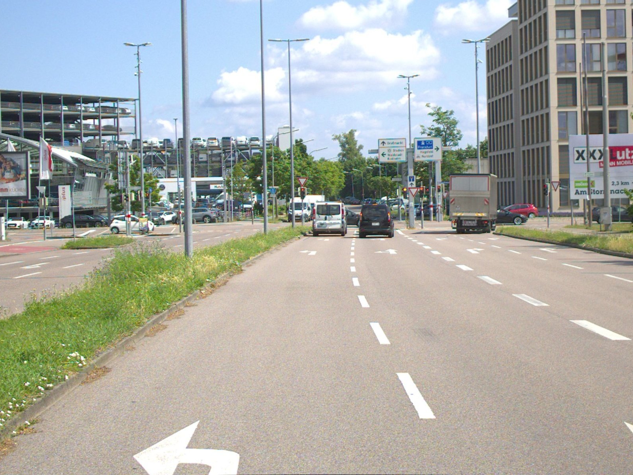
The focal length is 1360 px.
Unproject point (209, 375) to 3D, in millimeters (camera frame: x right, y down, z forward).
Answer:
(-1035, 1325, 13123)

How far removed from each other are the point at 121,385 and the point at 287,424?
2.74 meters

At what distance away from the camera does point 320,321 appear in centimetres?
1955

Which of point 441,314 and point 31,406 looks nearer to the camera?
point 31,406

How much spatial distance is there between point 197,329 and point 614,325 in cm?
586

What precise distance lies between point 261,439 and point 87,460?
4.10 ft

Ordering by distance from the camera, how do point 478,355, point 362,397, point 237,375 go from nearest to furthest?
point 362,397 → point 237,375 → point 478,355

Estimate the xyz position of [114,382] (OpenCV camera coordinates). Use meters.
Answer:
(-1.86, 1.32, 12.50)

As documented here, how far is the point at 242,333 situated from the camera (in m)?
17.7

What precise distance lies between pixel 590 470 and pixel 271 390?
420cm

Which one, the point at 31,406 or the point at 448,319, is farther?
the point at 448,319

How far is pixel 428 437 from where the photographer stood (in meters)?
9.55

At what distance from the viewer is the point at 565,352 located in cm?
1546

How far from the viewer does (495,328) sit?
18487 millimetres

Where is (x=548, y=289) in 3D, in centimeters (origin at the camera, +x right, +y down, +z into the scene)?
(464, 104, 2705)

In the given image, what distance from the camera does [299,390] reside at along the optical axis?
11911mm

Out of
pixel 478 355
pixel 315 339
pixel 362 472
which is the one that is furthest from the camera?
pixel 315 339

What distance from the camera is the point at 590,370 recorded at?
538 inches

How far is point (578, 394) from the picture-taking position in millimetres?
11814

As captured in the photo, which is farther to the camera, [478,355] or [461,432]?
[478,355]

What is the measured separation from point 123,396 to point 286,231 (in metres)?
48.4

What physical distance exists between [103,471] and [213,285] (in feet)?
56.2

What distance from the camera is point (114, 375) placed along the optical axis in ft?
42.3
